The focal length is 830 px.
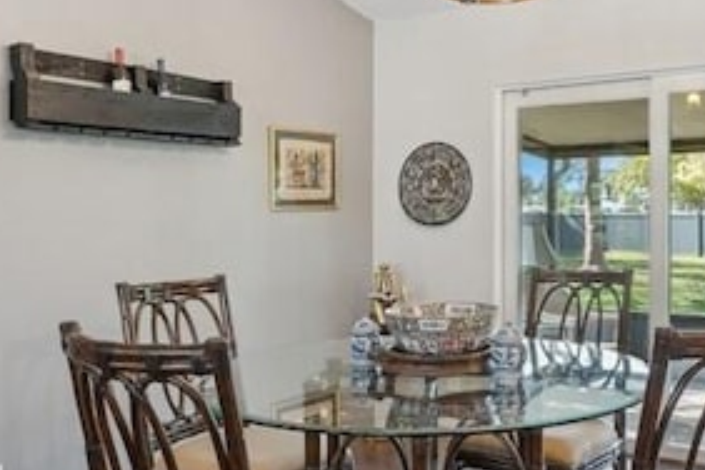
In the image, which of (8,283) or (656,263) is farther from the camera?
(656,263)

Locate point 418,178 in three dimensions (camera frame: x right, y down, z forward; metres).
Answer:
(0.41, -0.34, 4.96)

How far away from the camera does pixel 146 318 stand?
3764mm

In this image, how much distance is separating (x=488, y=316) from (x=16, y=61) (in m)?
2.01

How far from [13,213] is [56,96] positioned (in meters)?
0.47

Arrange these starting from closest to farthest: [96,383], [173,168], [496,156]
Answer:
1. [96,383]
2. [173,168]
3. [496,156]

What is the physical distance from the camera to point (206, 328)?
3884mm

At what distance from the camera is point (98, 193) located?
11.9ft

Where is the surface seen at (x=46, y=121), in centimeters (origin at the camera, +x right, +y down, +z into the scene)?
(-114, -43, 331)

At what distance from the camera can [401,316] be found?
2.62 meters

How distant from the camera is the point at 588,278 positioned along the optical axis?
10.7ft

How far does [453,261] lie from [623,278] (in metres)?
1.75

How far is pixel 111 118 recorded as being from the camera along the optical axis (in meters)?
3.51

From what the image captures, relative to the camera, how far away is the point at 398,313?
2.64 m

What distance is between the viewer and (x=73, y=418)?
3572mm

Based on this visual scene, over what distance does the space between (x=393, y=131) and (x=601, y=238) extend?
1.45 m

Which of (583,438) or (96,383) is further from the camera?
(583,438)

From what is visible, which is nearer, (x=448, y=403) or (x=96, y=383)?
(x=96, y=383)

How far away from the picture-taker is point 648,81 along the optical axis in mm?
4165

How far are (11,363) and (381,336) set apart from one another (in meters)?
1.51

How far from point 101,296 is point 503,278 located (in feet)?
7.21

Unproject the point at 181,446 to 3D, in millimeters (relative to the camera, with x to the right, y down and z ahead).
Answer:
(-552, 699, 2835)

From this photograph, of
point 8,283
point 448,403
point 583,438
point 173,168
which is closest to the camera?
point 448,403
